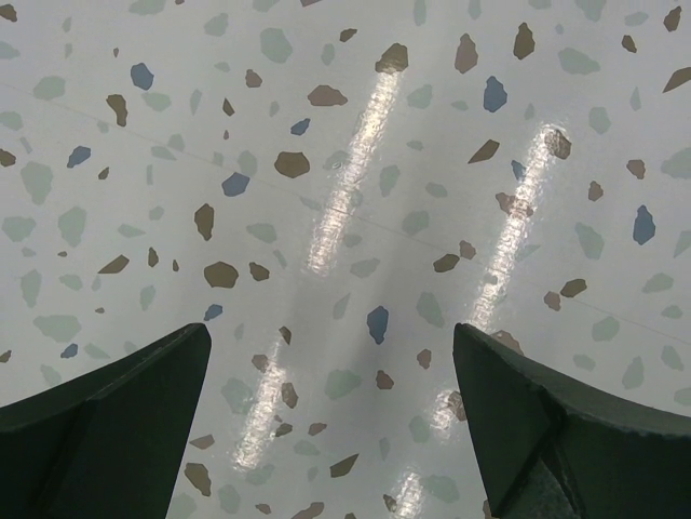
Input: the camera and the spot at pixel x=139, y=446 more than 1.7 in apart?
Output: Yes
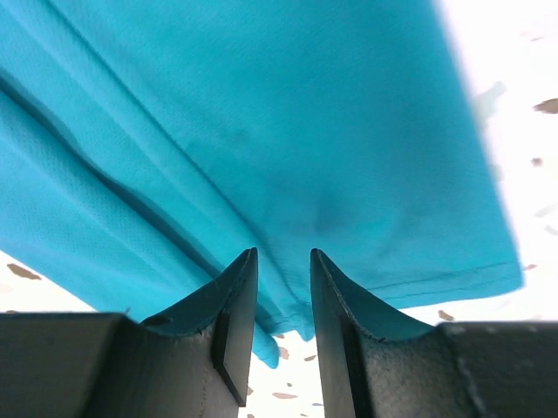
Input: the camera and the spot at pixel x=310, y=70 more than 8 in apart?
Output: No
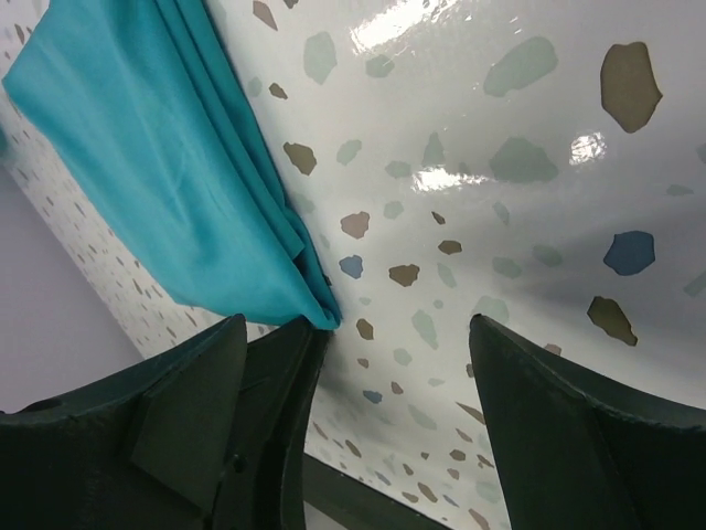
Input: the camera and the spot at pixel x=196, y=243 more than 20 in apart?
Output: No
